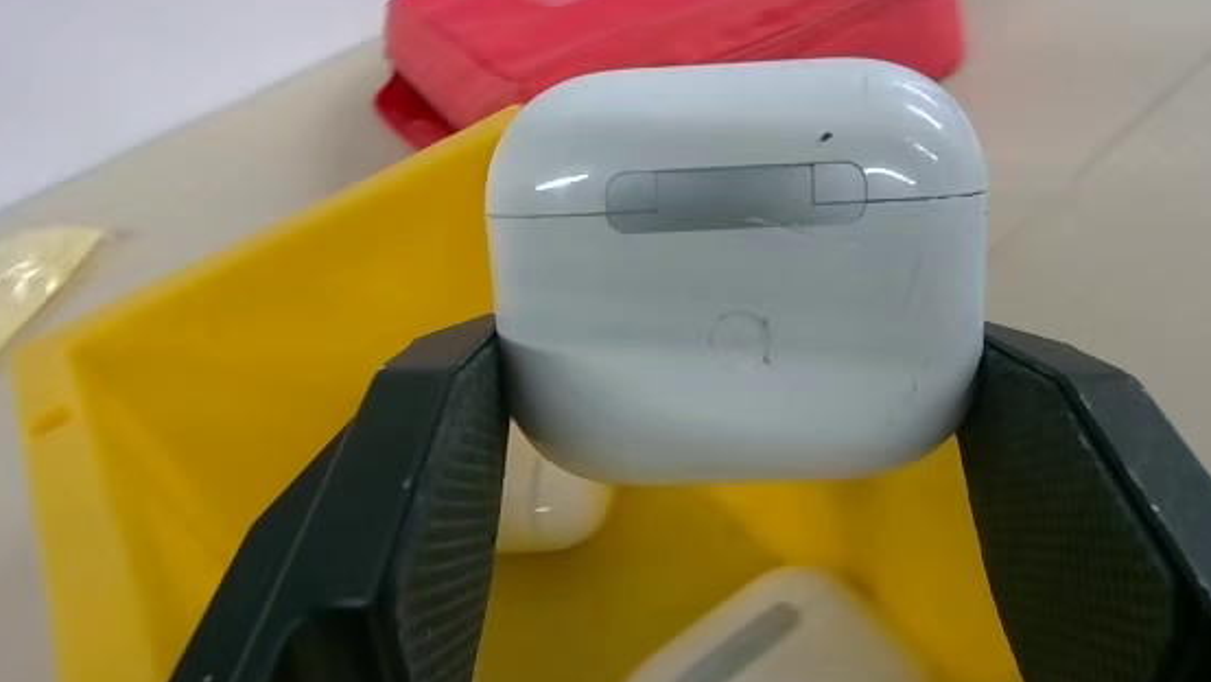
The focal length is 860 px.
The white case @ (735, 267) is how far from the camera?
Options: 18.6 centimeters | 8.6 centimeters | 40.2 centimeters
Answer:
8.6 centimeters
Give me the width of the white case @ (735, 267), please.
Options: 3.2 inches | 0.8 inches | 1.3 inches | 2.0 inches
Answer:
2.0 inches
